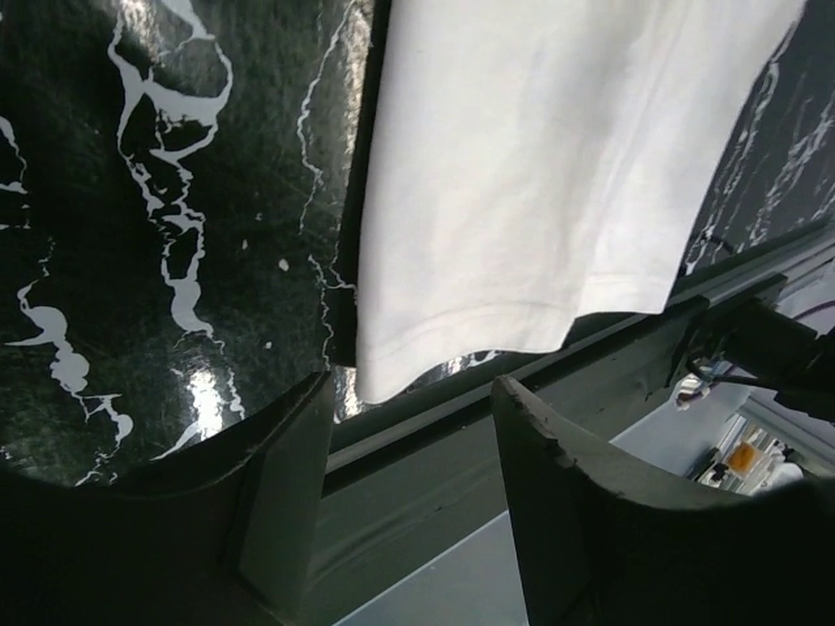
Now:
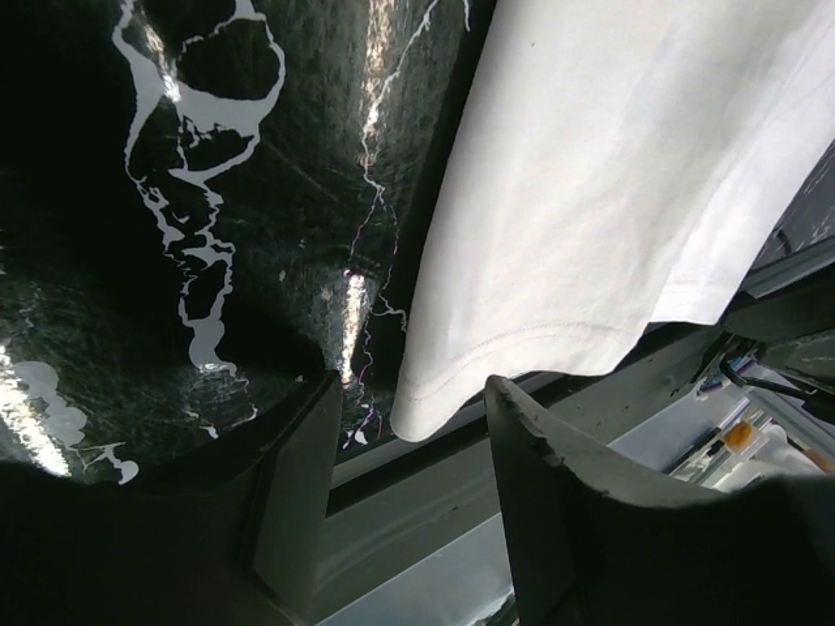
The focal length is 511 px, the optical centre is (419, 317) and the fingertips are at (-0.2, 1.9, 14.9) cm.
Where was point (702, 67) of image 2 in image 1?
[576, 72]
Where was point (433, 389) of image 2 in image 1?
[387, 353]
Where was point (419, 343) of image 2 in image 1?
[368, 311]
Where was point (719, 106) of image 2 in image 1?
[594, 100]
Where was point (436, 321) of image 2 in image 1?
[381, 291]
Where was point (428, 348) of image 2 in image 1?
[377, 316]
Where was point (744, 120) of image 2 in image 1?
[617, 110]
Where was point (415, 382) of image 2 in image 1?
[369, 345]
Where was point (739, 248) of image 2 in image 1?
[667, 240]
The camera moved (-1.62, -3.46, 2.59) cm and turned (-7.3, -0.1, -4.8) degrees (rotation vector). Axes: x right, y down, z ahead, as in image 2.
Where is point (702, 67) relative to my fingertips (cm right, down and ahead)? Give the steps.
Match in image 1: (576, 72)
Lens distortion: small
Without the rotation = (576, 72) rotated by (7.3, 0.1, 4.8) degrees = (613, 2)
Shift in x = 613 − 702 = -89 px
Pixels from centre = 613 − 419 = 194 px
Depth = (focal length × move right − pixels from centre × move ahead) / shift = (511 × (-1.62) − 194 × 2.59) / (-89) = (-827.82 − 502.46) / (-89) = -1330.28 / (-89) = 14.9 cm
Right of the camera ≈ 8.4 cm
Down from the camera ≈ -7.4 cm
Offset = (right, down, depth) − fingertips = (8.4, -7.4, 14.9) − (-0.2, 1.9, 14.9) = (8.6, -9.3, 0.0) cm
Is that point where the fingertips would close? no
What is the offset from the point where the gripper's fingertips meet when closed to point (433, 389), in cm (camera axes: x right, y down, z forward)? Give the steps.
Match in image 1: (387, 353)
Lens distortion: small
Without the rotation = (387, 353) rotated by (7.3, 0.1, 4.8) degrees = (388, 285)
Shift in y = 285 − 389 = -104 px
Pixels from centre = 285 − 317 = -32 px
Depth = (focal length × move down − pixels from centre × move ahead) / shift = (511 × (-3.46) − (-32) × 2.59) / (-104) = (-1768.06 − (-82.88)) / (-104) = -1685.18 / (-104) = 16.2 cm
Right of the camera = (x − centre x) × depth / focal length = (433 − 419) × 16.2 / 511 = 0.4 cm
Down from the camera = (y − centre y) × depth / focal length = (389 − 317) × 16.2 / 511 = 2.3 cm
Offset = (right, down, depth) − fingertips = (0.4, 2.3, 16.2) − (-0.2, 1.9, 14.9) = (0.6, 0.4, 1.3) cm
Is that point where the fingertips would close? maybe
